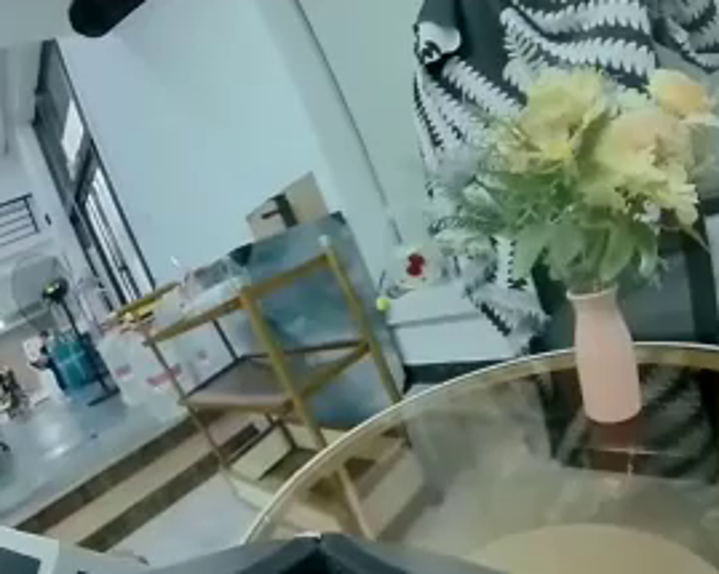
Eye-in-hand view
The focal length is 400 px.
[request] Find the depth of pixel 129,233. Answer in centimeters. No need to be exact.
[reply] The camera is 375 centimeters from pixel 129,233.
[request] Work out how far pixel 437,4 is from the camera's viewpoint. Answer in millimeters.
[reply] Close to 693 millimeters.
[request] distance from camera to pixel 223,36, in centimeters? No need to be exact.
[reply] Approximately 165 centimeters.
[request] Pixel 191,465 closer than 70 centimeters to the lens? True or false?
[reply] false
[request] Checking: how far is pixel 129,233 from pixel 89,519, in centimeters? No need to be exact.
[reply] Straight line: 320 centimeters.
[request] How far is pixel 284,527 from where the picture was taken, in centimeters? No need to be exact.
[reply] I'd estimate 38 centimeters.
